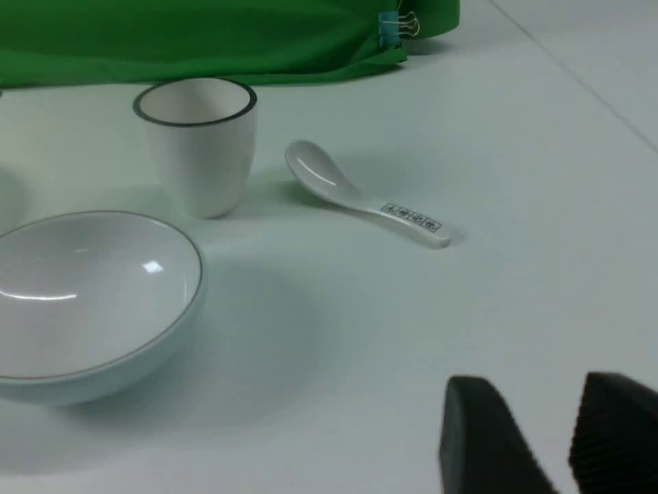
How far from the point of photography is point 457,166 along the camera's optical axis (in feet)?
1.581

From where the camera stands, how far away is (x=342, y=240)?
0.405 metres

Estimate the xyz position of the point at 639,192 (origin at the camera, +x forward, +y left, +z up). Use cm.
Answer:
(44.8, -21.8, 3.8)

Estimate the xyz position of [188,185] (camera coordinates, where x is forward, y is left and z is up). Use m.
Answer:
(0.392, 0.089, 0.039)

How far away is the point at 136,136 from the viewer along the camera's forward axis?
525mm

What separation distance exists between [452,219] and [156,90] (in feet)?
0.699

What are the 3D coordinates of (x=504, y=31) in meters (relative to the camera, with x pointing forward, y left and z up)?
(0.734, -0.202, 0.249)

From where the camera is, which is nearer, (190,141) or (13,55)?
(190,141)

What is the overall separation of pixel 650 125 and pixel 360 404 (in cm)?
38.9

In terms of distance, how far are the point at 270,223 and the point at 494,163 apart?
0.185 meters

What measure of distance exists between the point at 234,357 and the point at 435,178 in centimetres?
22.2

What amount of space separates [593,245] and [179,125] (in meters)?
0.265

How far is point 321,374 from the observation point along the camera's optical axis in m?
0.312

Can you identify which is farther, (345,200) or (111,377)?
(345,200)

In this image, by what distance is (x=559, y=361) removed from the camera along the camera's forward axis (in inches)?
12.58

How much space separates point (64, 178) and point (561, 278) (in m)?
0.359

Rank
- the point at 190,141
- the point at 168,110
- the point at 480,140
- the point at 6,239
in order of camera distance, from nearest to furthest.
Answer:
the point at 6,239
the point at 190,141
the point at 168,110
the point at 480,140

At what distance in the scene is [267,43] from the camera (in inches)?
24.10

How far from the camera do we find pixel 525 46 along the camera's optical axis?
690 mm

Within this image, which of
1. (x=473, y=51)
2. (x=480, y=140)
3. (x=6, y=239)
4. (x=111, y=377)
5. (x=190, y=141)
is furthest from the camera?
(x=473, y=51)

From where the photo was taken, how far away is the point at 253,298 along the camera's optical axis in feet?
1.175

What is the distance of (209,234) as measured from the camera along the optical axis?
1.344 feet

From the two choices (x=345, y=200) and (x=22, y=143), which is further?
(x=22, y=143)
